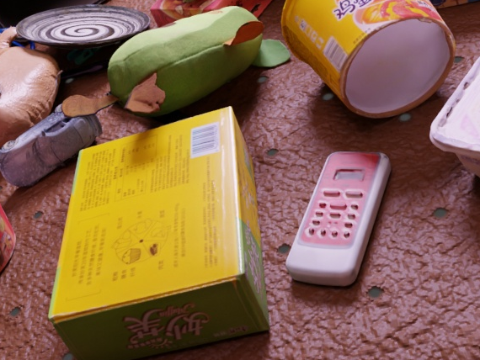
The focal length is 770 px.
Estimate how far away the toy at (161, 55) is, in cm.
80.3
